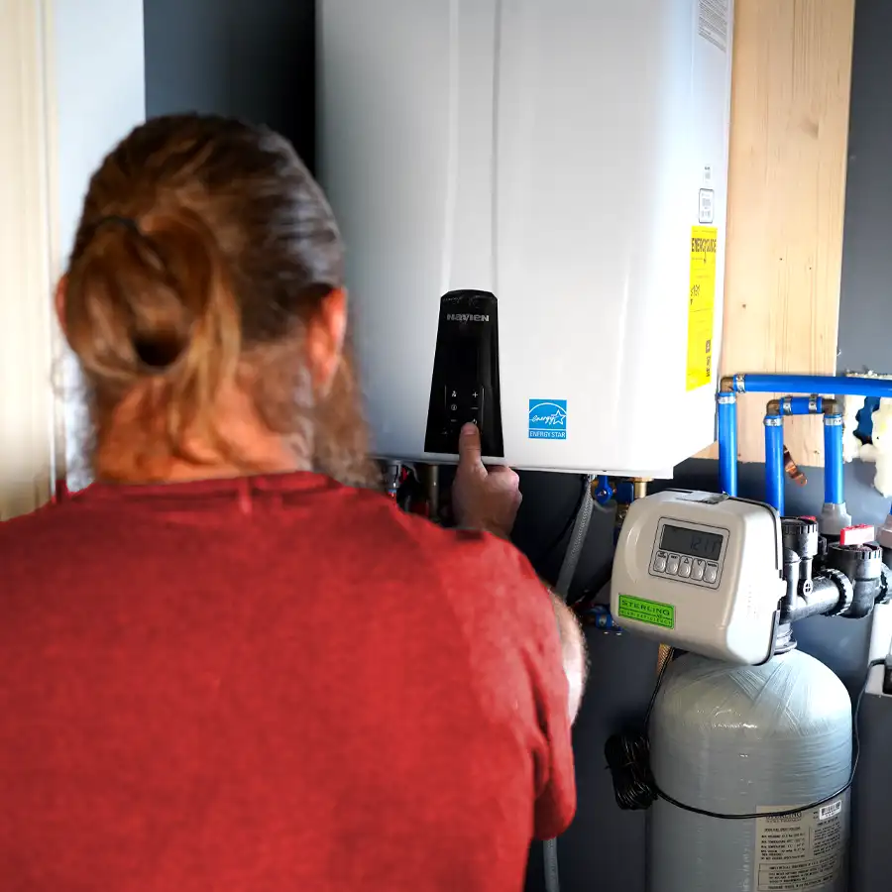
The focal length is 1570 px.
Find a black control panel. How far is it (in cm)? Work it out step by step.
Pixel: (466, 375)
Opposite edges: (456, 454), (470, 291)
Size in the image = √((470 − 456)² + (454 − 291)²) = 164 px
Real size ≈ 18.5 cm
Depth = focal length × real size / size in the image = 1570 × 18.5 / 164 = 177.1 cm
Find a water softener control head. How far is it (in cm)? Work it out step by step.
Pixel: (700, 575)
Opposite edges: (626, 521), (775, 628)
Size in the image = √((775 − 626)² + (628 − 521)²) = 183 px
Real size ≈ 20.1 cm
Depth = focal length × real size / size in the image = 1570 × 20.1 / 183 = 172.4 cm
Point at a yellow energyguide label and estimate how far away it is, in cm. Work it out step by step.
Pixel: (701, 305)
Opposite edges: (699, 387), (705, 226)
Size in the image = √((705 − 699)² + (387 − 226)²) = 161 px
Real size ≈ 19.1 cm
Depth = focal length × real size / size in the image = 1570 × 19.1 / 161 = 186.3 cm
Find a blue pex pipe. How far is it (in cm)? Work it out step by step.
Pixel: (774, 462)
Opposite edges: (773, 415), (781, 516)
Size in the image = √((781 − 773)² + (516 − 415)²) = 101 px
Real size ≈ 12.6 cm
Depth = focal length × real size / size in the image = 1570 × 12.6 / 101 = 195.9 cm
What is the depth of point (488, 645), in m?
1.246
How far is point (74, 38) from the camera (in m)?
1.523
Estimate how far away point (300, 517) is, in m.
1.215
